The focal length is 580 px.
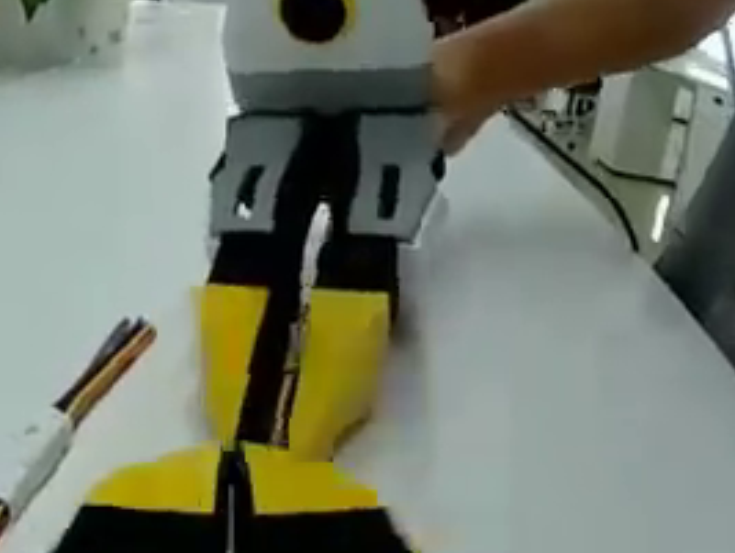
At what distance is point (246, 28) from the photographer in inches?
7.32

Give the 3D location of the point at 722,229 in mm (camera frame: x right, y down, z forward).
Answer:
(207, -16, 289)

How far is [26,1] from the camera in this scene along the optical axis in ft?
1.568

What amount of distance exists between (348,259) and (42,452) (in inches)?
3.94

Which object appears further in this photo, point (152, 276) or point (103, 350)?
point (152, 276)

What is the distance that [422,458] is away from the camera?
17.1cm

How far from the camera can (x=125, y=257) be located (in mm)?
241

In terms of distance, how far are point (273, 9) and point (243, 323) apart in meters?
0.106

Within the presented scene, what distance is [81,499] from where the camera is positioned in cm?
13.1

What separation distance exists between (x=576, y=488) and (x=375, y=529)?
0.109 meters

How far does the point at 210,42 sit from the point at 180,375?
801 millimetres

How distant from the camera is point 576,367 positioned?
22.4 centimetres

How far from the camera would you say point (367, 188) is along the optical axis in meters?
0.188

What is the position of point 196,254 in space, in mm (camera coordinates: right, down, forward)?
(-77, -9, 254)

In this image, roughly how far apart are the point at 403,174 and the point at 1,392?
149mm

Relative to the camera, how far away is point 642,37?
0.301 metres

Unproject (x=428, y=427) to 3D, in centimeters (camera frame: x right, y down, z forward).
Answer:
(2.1, 4.9, 18.3)

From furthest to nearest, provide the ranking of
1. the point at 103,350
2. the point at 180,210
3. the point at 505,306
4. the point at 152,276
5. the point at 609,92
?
1. the point at 609,92
2. the point at 180,210
3. the point at 505,306
4. the point at 152,276
5. the point at 103,350

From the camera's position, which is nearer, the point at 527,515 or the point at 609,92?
the point at 527,515

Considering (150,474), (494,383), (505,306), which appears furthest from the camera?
(505,306)

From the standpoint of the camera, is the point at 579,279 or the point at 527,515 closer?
the point at 527,515

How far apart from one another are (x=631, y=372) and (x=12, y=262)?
0.874 feet

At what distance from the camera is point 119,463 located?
5.69 inches
